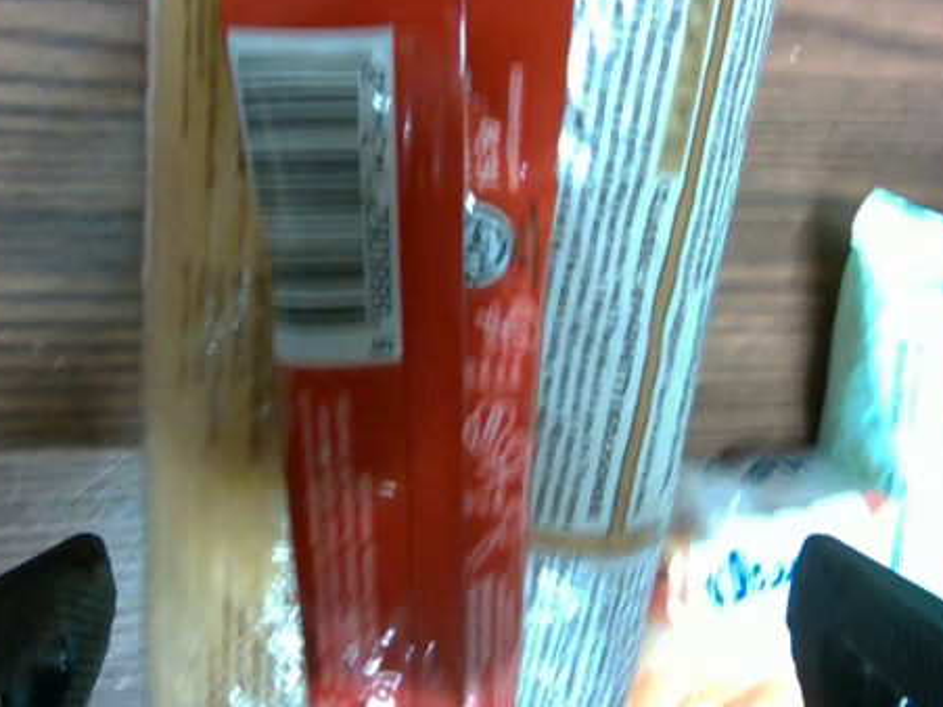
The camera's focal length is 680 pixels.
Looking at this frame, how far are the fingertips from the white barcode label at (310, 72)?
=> 0.067 meters
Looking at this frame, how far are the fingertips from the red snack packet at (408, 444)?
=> 0.029 meters
